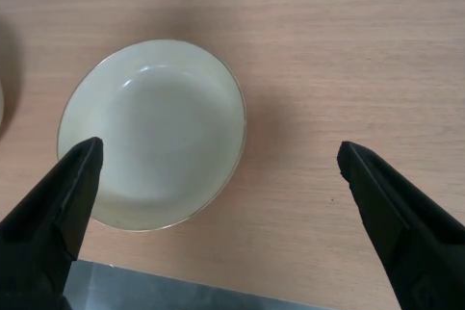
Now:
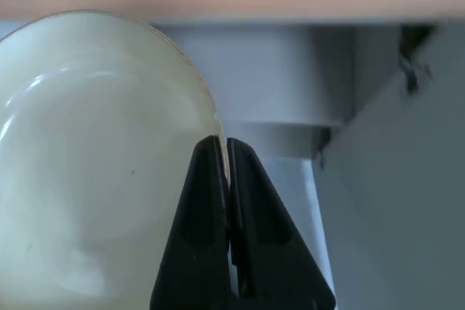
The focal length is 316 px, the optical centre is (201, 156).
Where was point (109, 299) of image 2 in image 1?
out of view
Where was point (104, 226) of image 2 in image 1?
out of view
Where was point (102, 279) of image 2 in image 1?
out of view
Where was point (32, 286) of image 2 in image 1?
out of view
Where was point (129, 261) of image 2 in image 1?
out of view
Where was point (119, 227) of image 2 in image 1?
out of view
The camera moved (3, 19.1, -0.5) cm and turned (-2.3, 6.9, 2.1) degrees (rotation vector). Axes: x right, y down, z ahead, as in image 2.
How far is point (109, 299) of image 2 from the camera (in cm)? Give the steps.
Match in image 1: out of view, so can't triangulate
Depth by eye ≈ 14.8 cm
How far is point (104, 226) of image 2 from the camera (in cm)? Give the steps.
Match in image 1: out of view, so can't triangulate
Depth by eye ≈ 15.7 cm
